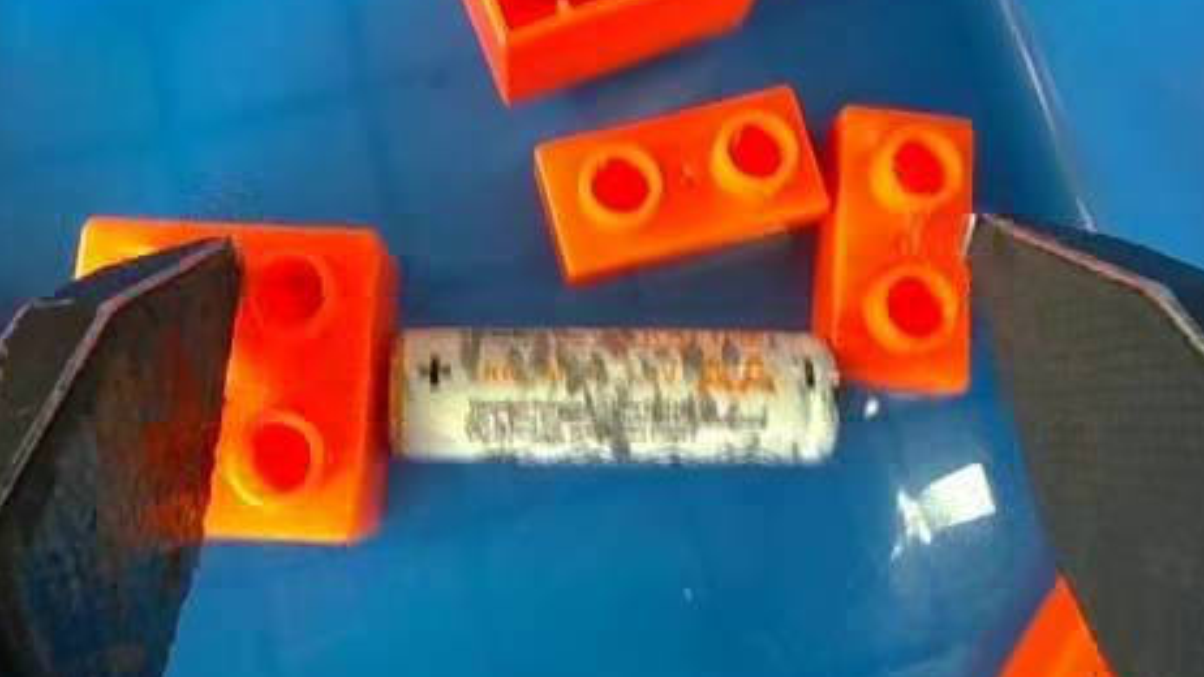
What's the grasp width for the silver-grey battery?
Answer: 1.4 cm
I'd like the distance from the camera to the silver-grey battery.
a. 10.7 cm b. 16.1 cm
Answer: a
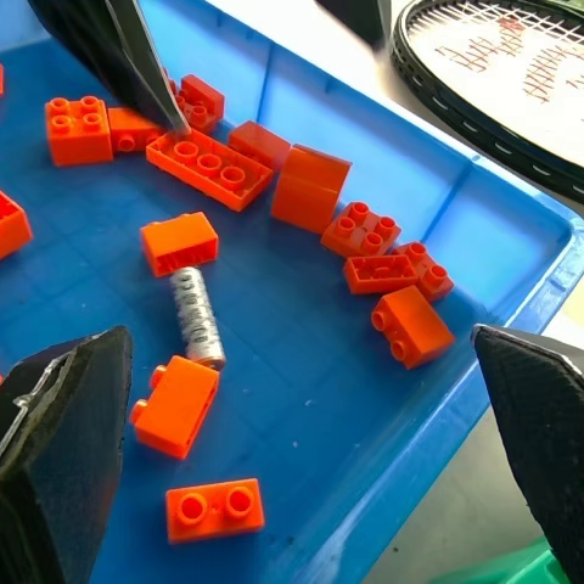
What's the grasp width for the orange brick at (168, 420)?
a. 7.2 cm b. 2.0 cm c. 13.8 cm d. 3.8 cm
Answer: b
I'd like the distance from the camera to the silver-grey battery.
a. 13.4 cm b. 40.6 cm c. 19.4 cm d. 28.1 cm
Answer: c
